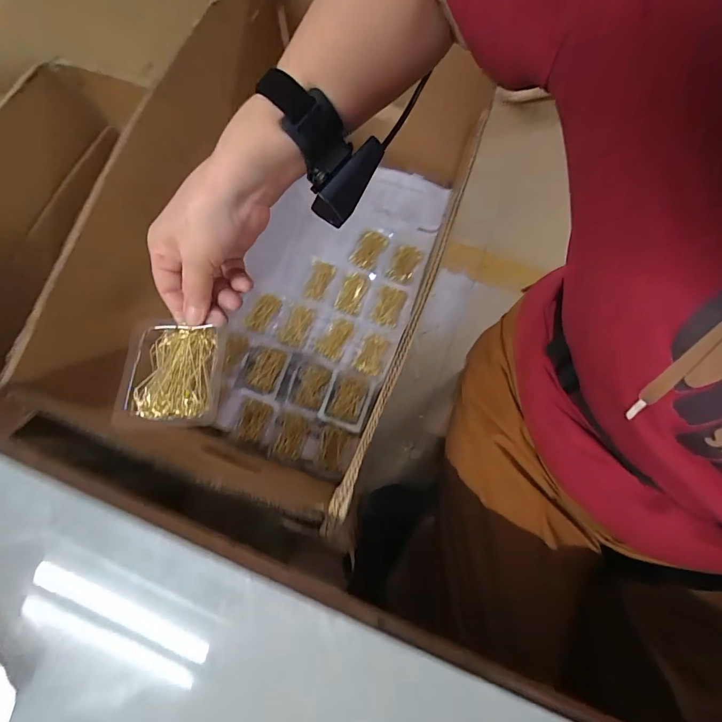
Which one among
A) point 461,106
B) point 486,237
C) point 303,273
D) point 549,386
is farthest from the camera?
point 486,237

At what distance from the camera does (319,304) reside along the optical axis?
2.315 ft

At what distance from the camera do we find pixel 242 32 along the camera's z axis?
490 mm

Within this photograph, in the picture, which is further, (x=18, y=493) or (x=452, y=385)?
(x=452, y=385)

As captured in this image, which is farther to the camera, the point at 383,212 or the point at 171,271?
the point at 383,212

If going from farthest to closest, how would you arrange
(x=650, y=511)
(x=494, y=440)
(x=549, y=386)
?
(x=494, y=440) → (x=549, y=386) → (x=650, y=511)

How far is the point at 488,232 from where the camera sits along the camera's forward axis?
1134 mm

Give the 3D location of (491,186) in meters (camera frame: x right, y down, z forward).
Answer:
(0.349, -0.467, 1.055)

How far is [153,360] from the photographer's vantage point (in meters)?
0.314

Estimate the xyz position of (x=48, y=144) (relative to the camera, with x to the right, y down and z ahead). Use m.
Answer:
(-0.657, -0.455, 0.832)

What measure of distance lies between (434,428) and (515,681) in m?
0.784

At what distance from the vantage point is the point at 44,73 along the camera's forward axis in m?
0.711

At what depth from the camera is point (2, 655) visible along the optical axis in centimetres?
23.6

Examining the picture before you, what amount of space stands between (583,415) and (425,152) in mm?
533

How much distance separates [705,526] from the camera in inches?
11.94

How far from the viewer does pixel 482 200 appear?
108.0cm

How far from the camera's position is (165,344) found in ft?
1.024

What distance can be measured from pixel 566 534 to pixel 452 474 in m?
0.130

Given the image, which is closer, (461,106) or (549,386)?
(549,386)

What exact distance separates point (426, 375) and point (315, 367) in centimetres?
43.6

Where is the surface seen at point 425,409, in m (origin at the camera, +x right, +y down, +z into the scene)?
(0.168, 0.127, 1.025)

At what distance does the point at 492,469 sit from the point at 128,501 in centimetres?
32.8

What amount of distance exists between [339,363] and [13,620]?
1.636ft
